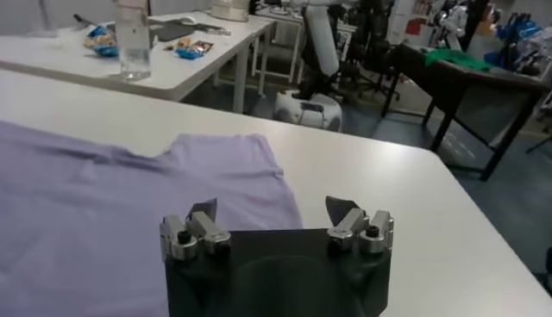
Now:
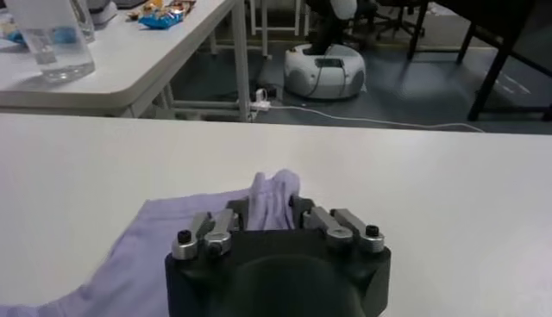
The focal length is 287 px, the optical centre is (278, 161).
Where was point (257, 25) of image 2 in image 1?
[257, 68]
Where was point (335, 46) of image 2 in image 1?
[319, 94]
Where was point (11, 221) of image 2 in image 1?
[126, 130]
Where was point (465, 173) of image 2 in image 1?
[342, 148]
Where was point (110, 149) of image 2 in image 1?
[167, 113]
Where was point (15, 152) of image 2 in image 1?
[118, 106]
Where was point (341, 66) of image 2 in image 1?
[321, 111]
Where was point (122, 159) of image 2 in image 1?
[174, 117]
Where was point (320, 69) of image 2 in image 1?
[303, 111]
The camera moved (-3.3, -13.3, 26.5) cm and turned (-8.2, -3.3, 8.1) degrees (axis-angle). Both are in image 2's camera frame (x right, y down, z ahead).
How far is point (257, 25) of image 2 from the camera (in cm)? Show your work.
Same point in image 1: (257, 68)
Lens distortion: small
With the camera's turn undone = (257, 68) rotated by (8.2, 3.3, -8.1) degrees = (256, 24)
Parallax in x = 256 − 257 = -1 px, too small to triangulate
Depth by eye ≈ 355.3 cm
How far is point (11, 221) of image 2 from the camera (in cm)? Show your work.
Same point in image 1: (126, 130)
Lens distortion: small
With the camera's turn undone = (126, 130) rotated by (8.2, 3.3, -8.1) degrees = (138, 110)
Parallax in x = 138 − 11 = 127 px
Pixels from centre = 138 − 278 = -140 px
Depth = (focal length × move right − pixels from centre × move ahead) ÷ parallax = (287 × (-3.3) − (-140) × 26.5) ÷ 127 = (-947.1 − (-3710)) ÷ 127 = 2762.9 ÷ 127 = 21.8 cm
